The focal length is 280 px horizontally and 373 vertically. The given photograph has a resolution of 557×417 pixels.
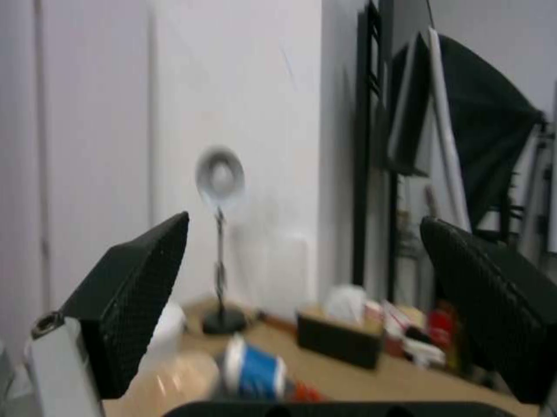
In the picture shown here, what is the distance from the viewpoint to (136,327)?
0.077 metres
